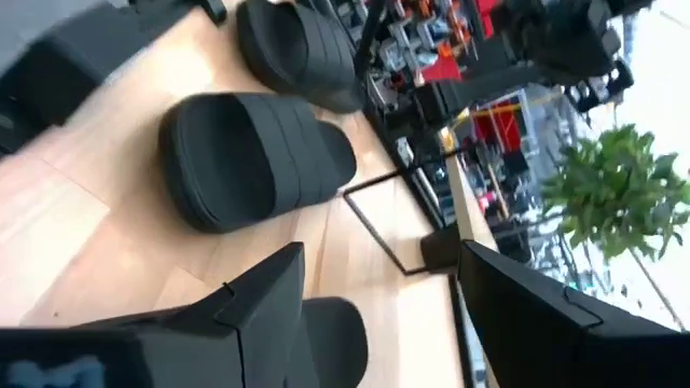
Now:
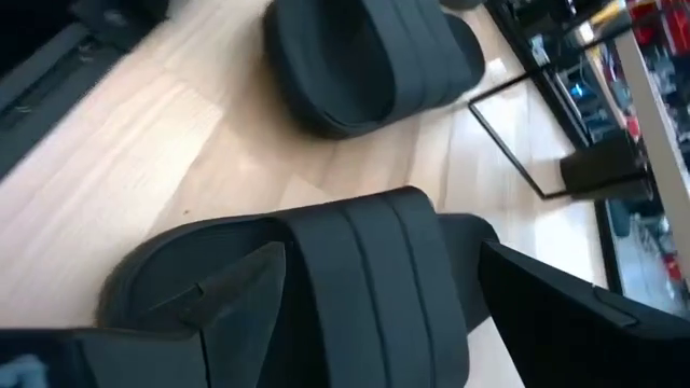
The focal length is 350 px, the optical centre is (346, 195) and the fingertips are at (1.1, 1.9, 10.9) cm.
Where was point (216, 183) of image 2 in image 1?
[92, 282]
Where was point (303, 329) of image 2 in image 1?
out of view
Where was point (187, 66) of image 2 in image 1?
[77, 166]
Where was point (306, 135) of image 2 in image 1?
[192, 230]
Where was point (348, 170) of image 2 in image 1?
[230, 262]
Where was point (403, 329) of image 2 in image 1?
out of view
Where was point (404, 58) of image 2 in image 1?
[285, 168]
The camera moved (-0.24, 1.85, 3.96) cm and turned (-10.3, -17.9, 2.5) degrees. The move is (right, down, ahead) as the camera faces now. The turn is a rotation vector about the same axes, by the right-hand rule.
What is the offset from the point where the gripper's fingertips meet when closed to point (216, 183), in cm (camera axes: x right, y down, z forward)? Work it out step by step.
Same point in image 1: (92, 282)
Lens distortion: small
Without the rotation = (92, 282) rotated by (10.3, 17.9, -2.5) degrees = (238, 216)
Shift in y = 216 - 183 = 33 px
Pixels from centre = 216 - 195 = 21 px
Depth = (focal length × move down - pixels from centre × move ahead) / shift = (350 × 1.85 - 21 × 3.96) / 33 = (647.5 - 83.16) / 33 = 564.34 / 33 = 17.1 cm
Right of the camera = (x - centre x) × depth / focal length = (216 - 346) × 17.1 / 350 = -6.4 cm
Down from the camera = (y - centre y) × depth / focal length = (183 - 195) × 17.1 / 350 = -0.6 cm
From the fingertips = (right, down, depth) - fingertips = (-6.4, -0.6, 17.1) - (1.1, 1.9, 10.9) = (-7.5, -2.5, 6.2) cm
Would closing now pinch that exact spot? no
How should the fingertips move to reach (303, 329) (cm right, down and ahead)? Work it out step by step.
Same point in image 1: out of view, so can't triangulate
Depth by eye ≈ 12.5 cm
Right of the camera = (x - centre x) × depth / focal length = (303 - 346) × 12.5 / 350 = -1.5 cm
Down from the camera = (y - centre y) × depth / focal length = (329 - 195) × 12.5 / 350 = 4.8 cm
From the fingertips = (right, down, depth) - fingertips = (-1.5, 4.8, 12.5) - (1.1, 1.9, 10.9) = (-2.6, 2.9, 1.6) cm
Would closing now pinch that exact spot? no
